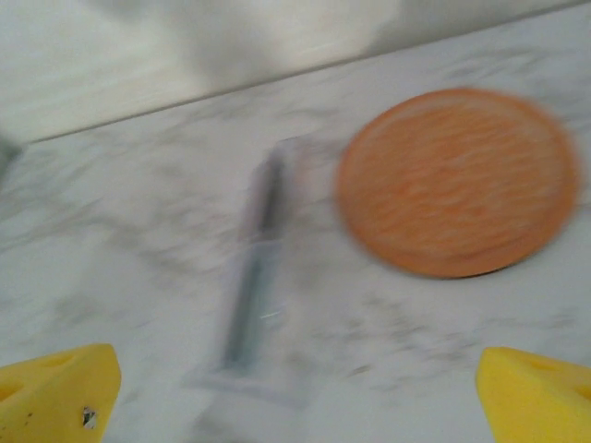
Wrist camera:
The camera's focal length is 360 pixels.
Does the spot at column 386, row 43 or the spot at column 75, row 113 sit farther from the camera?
the spot at column 75, row 113
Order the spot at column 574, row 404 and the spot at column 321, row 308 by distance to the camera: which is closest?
the spot at column 574, row 404
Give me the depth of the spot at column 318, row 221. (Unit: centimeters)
37.7 centimeters
